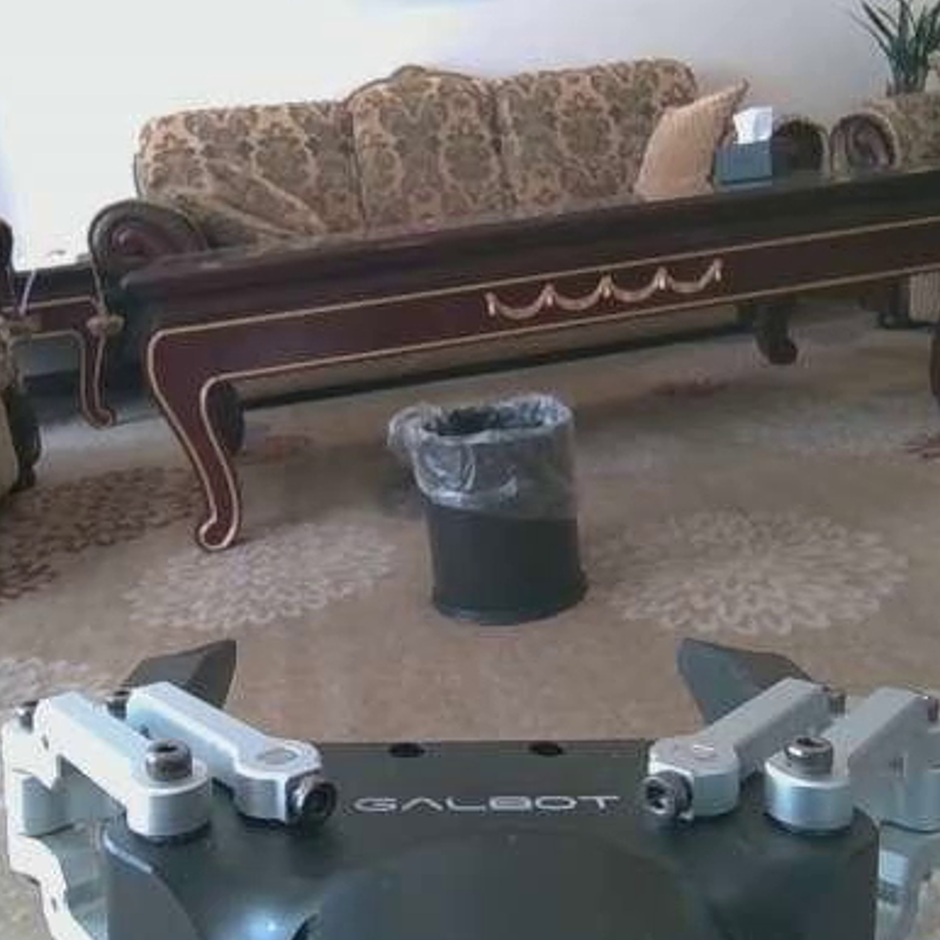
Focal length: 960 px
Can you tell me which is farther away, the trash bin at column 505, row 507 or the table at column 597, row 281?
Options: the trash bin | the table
the table
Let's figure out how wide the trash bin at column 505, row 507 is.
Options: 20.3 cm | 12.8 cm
20.3 cm
